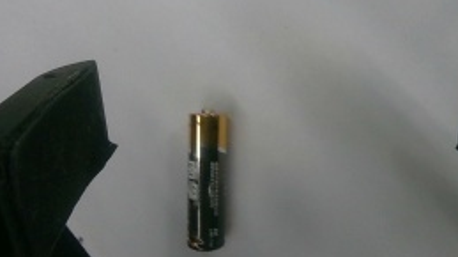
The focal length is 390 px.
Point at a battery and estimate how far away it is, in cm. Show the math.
Position in the image: (209, 123)
Opposite edges: (204, 250), (209, 111)
Span in pixels = √((209 − 204)² + (250 − 111)²) = 139 px
Actual span ≈ 4.9 cm
Depth = focal length × actual span ÷ span in pixels = 390 × 4.9 ÷ 139 = 13.7 cm
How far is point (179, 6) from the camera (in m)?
0.157
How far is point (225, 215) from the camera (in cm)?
14.7
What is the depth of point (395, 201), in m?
0.133
